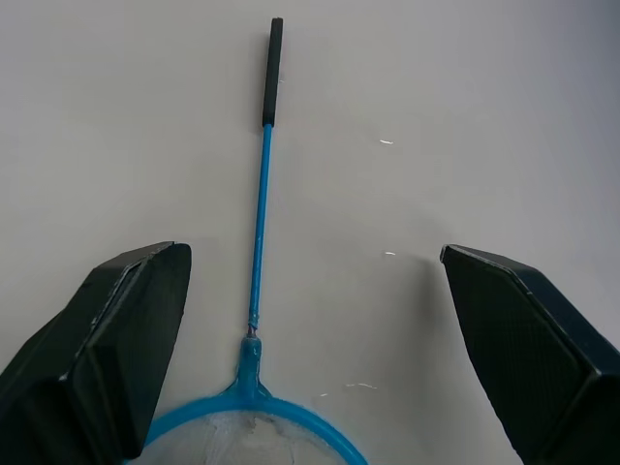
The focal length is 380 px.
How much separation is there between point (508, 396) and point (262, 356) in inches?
2.29

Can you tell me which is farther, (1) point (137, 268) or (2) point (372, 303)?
(2) point (372, 303)

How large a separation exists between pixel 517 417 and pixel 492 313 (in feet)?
0.064

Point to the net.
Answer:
(258,254)

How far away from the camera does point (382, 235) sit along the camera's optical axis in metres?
0.112

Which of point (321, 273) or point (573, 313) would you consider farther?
point (321, 273)

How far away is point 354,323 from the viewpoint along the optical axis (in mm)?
105

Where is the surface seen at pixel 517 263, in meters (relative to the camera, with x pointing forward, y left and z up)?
(0.076, -0.044, -0.006)

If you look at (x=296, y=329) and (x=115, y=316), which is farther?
(x=296, y=329)

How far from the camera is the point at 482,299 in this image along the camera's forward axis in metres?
0.081

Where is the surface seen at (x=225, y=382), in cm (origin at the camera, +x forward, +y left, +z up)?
(9.8, 2.0, -3.9)

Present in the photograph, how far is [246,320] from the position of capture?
0.103 metres

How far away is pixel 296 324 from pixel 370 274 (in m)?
0.025

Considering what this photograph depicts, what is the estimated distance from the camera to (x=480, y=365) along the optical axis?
82 millimetres

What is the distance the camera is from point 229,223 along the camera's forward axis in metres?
0.111

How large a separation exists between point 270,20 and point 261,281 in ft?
0.303

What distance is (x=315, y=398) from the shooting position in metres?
0.097

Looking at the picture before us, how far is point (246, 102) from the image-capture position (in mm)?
123
